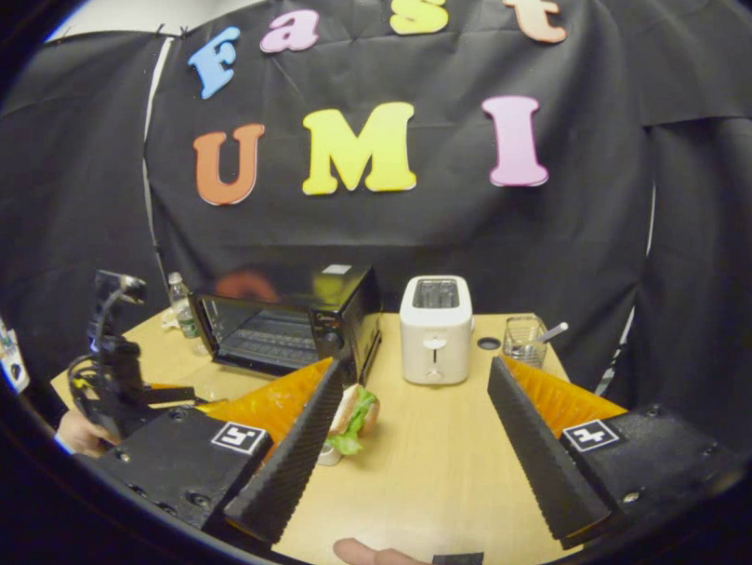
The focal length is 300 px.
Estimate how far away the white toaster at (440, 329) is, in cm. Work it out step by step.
True size: about 12.7 cm
Edges: (401, 329), (471, 329)
Size in the image = 471 - 401 = 70 px
Depth = focal length * true size / size in the image = 300 * 12.7 / 70 = 54.4 cm
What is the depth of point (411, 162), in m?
0.814
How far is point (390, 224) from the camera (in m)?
0.861
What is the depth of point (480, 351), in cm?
63.4
